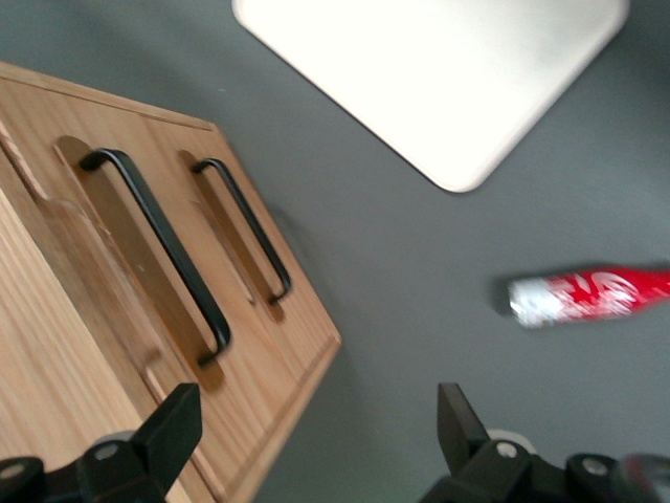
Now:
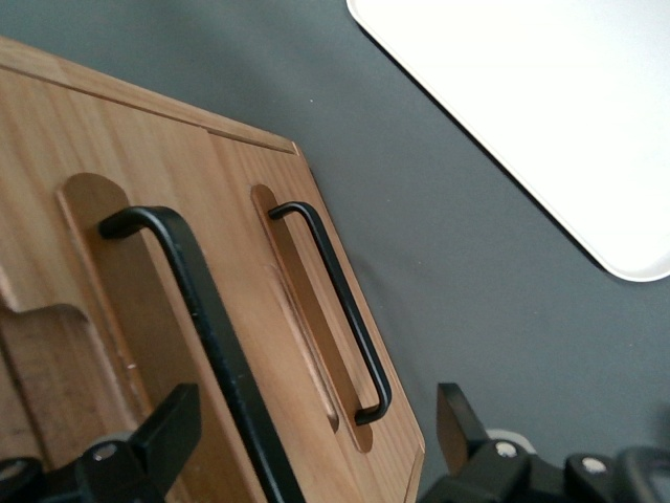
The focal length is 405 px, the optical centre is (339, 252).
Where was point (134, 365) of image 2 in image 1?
[110, 233]
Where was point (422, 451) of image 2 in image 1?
[336, 340]
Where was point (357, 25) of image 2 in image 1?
[242, 27]
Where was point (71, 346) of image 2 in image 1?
[75, 221]
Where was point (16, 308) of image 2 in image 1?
[45, 198]
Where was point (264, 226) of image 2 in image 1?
[188, 177]
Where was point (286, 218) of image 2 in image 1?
[204, 172]
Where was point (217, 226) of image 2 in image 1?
[152, 173]
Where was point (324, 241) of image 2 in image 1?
[231, 183]
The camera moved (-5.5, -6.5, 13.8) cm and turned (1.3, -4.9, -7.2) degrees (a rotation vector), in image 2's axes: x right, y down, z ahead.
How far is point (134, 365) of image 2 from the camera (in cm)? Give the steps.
Match in image 1: (110, 233)
Lens distortion: small
Without the rotation = (110, 233) rotated by (-1.3, 4.9, 7.2) degrees = (157, 218)
Shift in y = 218 - 365 = -147 px
Pixels from centre = 218 - 252 = -34 px
Depth = (focal length * move down - pixels from centre * move ahead) / shift = (405 * (-6.5) - (-34) * 13.8) / (-147) = (-2632.5 - (-469.2)) / (-147) = -2163.3 / (-147) = 14.7 cm
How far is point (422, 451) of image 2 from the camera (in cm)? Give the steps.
Match in image 1: (336, 340)
Lens distortion: small
Without the rotation = (336, 340) rotated by (-1.3, 4.9, 7.2) degrees = (359, 351)
Shift in y = 351 - 451 = -100 px
Pixels from centre = 351 - 252 = 99 px
Depth = (focal length * move down - pixels from centre * move ahead) / shift = (405 * (-6.5) - 99 * 13.8) / (-100) = (-2632.5 - 1366.2) / (-100) = -3998.7 / (-100) = 40.0 cm
